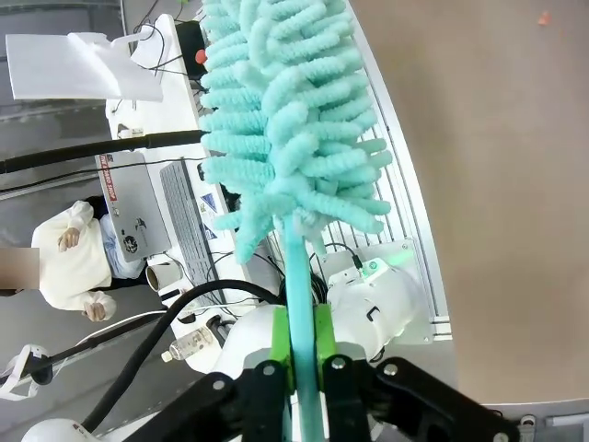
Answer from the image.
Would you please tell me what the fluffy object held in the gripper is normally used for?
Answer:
It is normally used for wiping dust off surfaces.
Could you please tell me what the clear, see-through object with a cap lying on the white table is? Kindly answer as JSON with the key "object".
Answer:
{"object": "bottle"}
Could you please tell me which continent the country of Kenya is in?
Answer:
Kenya is in Africa.
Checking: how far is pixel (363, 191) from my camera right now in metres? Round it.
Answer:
About 0.11 m.
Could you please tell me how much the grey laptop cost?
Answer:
Can't tell from the photo.
